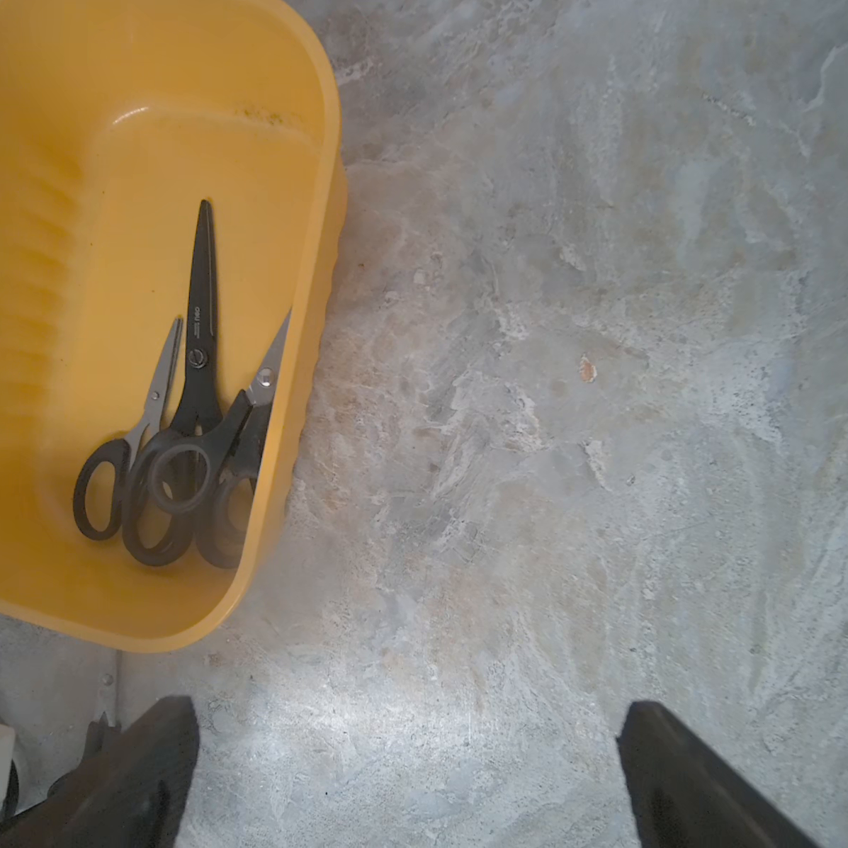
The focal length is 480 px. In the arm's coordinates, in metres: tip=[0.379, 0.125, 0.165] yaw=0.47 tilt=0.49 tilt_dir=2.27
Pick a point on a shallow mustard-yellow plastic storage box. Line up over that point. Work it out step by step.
Shallow mustard-yellow plastic storage box: pixel (122, 108)
Spot straight below the gripper: (445, 557)
Error right in the picture ≈ -0.164 m
Error up in the picture ≈ 0.216 m
Picture right, in the arm's axes = (cos(yaw), sin(yaw)) = (cos(0.47), sin(0.47)) = (0.892, 0.453)
Picture up, in the arm's axes = (-sin(yaw), cos(yaw)) = (-0.453, 0.892)
Move = error right * picture right + error up * picture up = -0.164 * (0.892, 0.453) + 0.216 * (-0.453, 0.892) = (-0.244, 0.118) m
New position = tip + move = (0.379, 0.125) + (-0.244, 0.118) = (0.135, 0.243) m
Length of the move = sqrt((-0.244)^2 + 0.118^2) = 0.271 m
Already lined up (within 0.02 m)? 0.271 >= 0.02, so no
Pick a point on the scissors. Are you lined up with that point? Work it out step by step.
Scissors: pixel (117, 453)
Spot straight below the gripper: (445, 557)
Error right in the picture ≈ -0.176 m
Error up in the picture ≈ 0.050 m
Picture right, in the arm's axes = (cos(yaw), sin(yaw)) = (cos(0.47), sin(0.47)) = (0.892, 0.453)
Picture up, in the arm's axes = (-sin(yaw), cos(yaw)) = (-0.453, 0.892)
Move = error right * picture right + error up * picture up = -0.176 * (0.892, 0.453) + 0.050 * (-0.453, 0.892) = (-0.180, -0.035) m
New position = tip + move = (0.379, 0.125) + (-0.180, -0.035) = (0.199, 0.090) m
Length of the move = sqrt((-0.180)^2 + (-0.035)^2) = 0.183 m
Lined up (within 0.02 m)? 0.183 >= 0.02, so no
